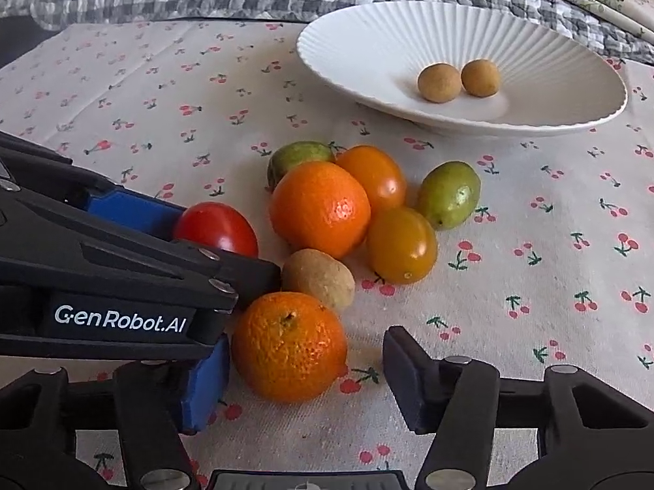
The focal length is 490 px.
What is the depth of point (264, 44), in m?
0.40
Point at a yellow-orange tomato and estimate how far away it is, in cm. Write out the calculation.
Location: (400, 237)
Edge pixels: (397, 207), (406, 283)
Size in the image = √((406 − 397)² + (283 − 207)²) = 77 px
Physical size ≈ 3.1 cm
Depth = focal length × physical size ÷ size in the image = 490 × 3.1 ÷ 77 = 19.7 cm
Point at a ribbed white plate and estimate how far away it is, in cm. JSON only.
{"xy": [371, 52], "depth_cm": 32.8}
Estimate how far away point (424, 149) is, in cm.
27.2
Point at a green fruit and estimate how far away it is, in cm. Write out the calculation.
Location: (447, 196)
Edge pixels: (429, 173), (470, 215)
Size in the image = √((470 − 429)² + (215 − 173)²) = 59 px
Physical size ≈ 2.7 cm
Depth = focal length × physical size ÷ size in the image = 490 × 2.7 ÷ 59 = 22.4 cm
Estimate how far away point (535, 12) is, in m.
0.38
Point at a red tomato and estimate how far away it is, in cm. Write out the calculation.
Location: (218, 226)
Edge pixels: (180, 217), (255, 234)
Size in the image = √((255 − 180)² + (234 − 217)²) = 77 px
Physical size ≈ 2.9 cm
Depth = focal length × physical size ÷ size in the image = 490 × 2.9 ÷ 77 = 18.5 cm
